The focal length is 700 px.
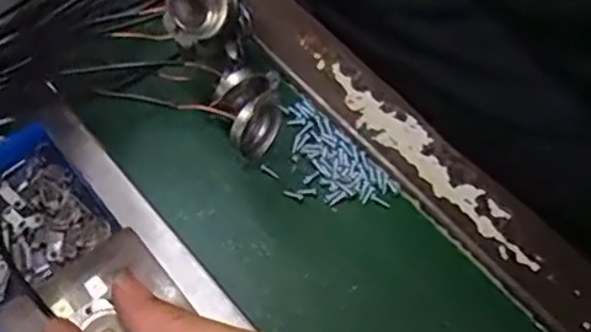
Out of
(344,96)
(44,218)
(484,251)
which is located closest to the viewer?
(44,218)

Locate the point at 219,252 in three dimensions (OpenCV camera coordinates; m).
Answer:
(-0.034, 0.039, 0.314)

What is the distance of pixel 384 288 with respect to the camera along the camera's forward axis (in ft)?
1.046

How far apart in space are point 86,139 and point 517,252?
203mm

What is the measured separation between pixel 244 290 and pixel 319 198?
2.32 inches

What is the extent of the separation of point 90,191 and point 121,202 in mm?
15

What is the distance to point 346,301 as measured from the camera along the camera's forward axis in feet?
1.022

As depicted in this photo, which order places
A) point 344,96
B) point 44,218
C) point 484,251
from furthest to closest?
1. point 344,96
2. point 484,251
3. point 44,218

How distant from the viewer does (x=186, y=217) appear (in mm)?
323

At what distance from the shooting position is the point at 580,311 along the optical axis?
31.4cm

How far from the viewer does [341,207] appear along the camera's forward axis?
0.333 meters

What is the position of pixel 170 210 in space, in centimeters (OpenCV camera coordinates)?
(-5.9, 2.1, 32.3)

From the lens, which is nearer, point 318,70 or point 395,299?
point 395,299

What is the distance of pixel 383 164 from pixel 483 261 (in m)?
0.064

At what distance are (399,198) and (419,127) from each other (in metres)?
0.039

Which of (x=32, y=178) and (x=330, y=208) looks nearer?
(x=32, y=178)

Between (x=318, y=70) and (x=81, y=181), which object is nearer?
(x=81, y=181)

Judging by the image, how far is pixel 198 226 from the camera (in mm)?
321

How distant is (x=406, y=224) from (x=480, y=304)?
48 millimetres

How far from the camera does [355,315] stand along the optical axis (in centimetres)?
30.8

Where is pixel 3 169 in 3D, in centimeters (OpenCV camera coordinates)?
(-12.9, 0.1, 29.7)

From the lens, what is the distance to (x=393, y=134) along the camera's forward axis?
13.85 inches

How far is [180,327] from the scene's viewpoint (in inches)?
8.99
